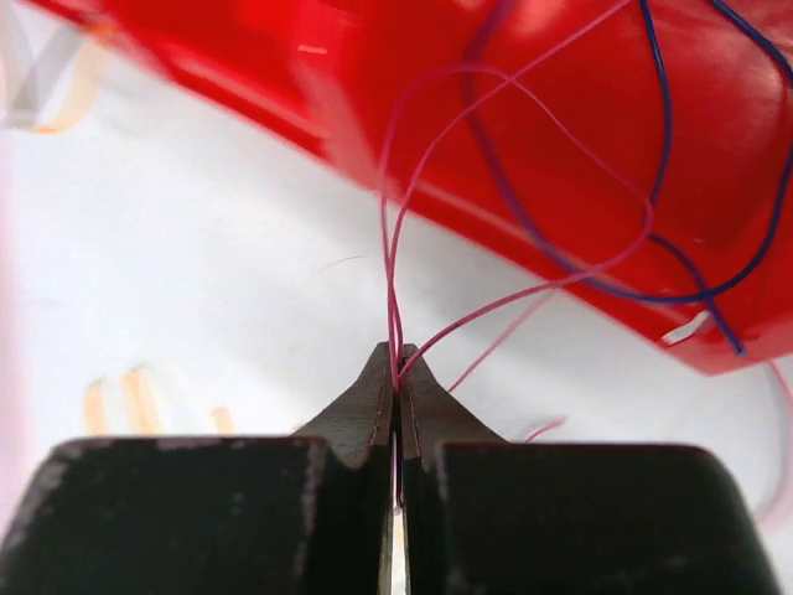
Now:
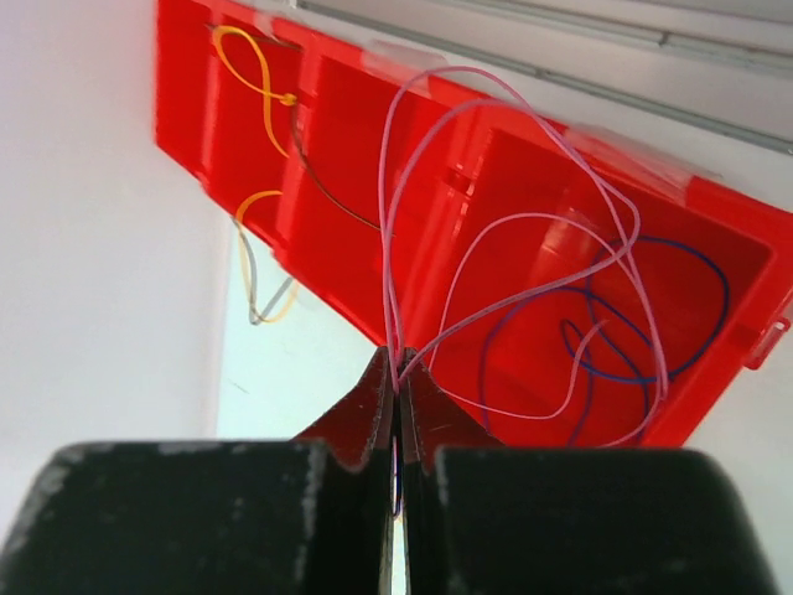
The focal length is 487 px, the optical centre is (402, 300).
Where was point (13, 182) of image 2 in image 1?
out of view
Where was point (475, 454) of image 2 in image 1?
on the gripper
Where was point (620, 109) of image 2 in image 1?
out of view
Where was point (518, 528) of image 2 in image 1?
on the gripper
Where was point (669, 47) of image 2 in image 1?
out of view
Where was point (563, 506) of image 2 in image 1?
on the gripper
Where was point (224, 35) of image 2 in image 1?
out of view
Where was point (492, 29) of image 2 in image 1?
out of view
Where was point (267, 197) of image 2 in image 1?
out of view
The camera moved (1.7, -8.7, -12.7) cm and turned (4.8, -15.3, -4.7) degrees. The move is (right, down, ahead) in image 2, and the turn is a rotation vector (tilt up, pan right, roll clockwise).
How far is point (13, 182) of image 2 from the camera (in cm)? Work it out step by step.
Same point in image 1: out of view, so can't triangulate
Estimated depth ≈ 41.2 cm
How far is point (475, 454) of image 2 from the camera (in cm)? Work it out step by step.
Same point in image 1: it moves with the camera, so can't triangulate
Estimated depth ≈ 3.4 cm
